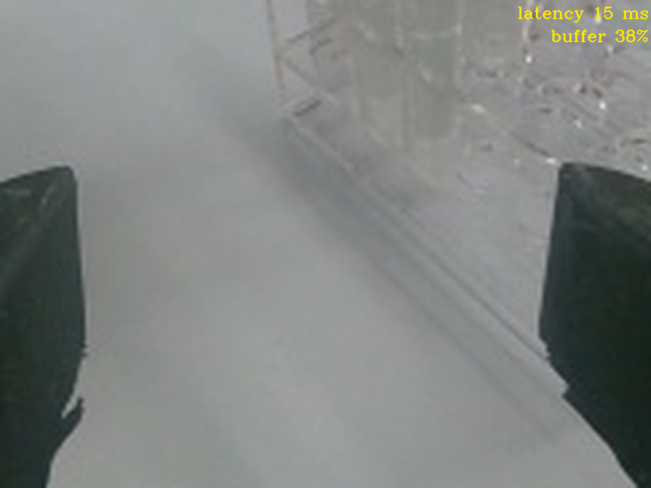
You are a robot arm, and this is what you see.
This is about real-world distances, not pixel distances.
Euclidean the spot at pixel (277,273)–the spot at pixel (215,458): 6 cm
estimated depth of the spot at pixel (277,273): 27 cm
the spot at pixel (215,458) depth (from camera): 23 cm
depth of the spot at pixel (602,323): 9 cm
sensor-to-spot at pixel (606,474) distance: 22 cm
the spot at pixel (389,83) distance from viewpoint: 24 cm
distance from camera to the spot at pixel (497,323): 25 cm
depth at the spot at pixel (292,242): 27 cm
